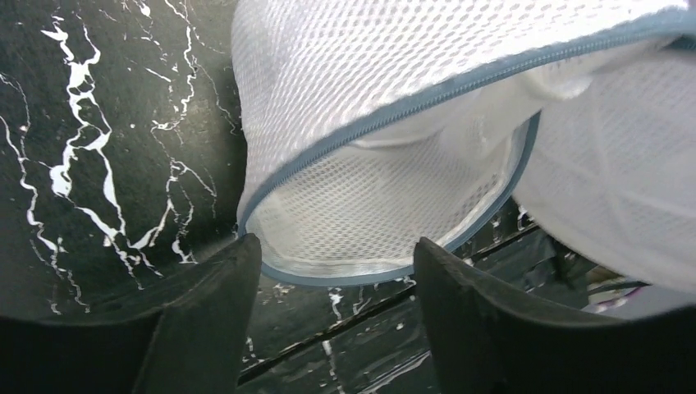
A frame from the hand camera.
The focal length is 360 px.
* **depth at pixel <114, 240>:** 24.9 cm
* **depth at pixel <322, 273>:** 19.4 cm
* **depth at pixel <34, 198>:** 23.0 cm
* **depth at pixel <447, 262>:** 11.0 cm
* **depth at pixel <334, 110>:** 10.0 cm
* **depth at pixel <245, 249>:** 12.7 cm
